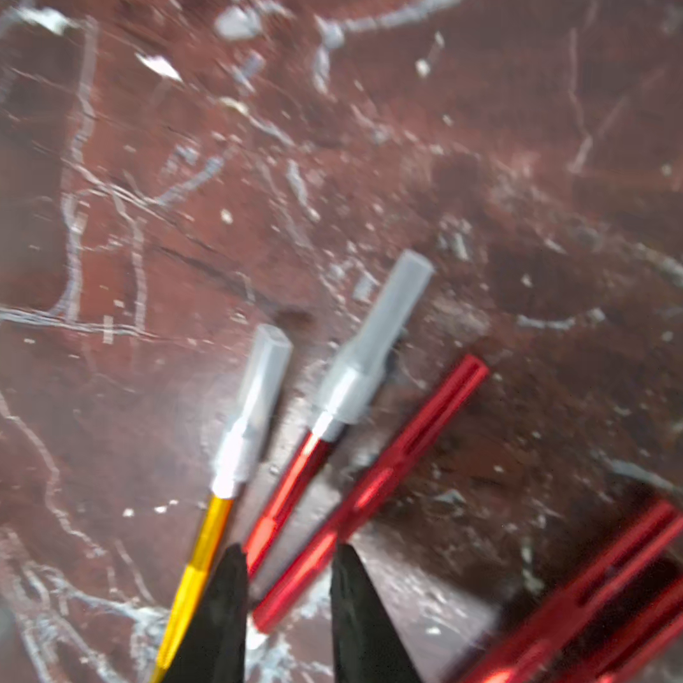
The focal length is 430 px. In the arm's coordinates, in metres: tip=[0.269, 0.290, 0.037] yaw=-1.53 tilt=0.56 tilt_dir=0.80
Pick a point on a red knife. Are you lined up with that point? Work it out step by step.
Red knife: pixel (374, 488)
Where the gripper would land: (326, 511)
Offset right in the picture ≈ 0.014 m
Offset up in the picture ≈ 0.011 m
Picture right, in the arm's axes = (cos(yaw), sin(yaw)) = (cos(-1.53), sin(-1.53)) = (0.041, -0.999)
Picture up, in the arm's axes = (-sin(yaw), cos(yaw)) = (0.999, 0.041)
Move = offset right × picture right + offset up × picture up = 0.014 × (0.041, -0.999) + 0.011 × (0.999, 0.041) = (0.012, -0.014) m
New position = tip + move = (0.269, 0.290) + (0.012, -0.014) = (0.281, 0.276) m
Length of the move = √(0.012² + (-0.014)²) = 0.018 m
Lined up (within 0.02 m)? 0.018 < 0.02, so yes
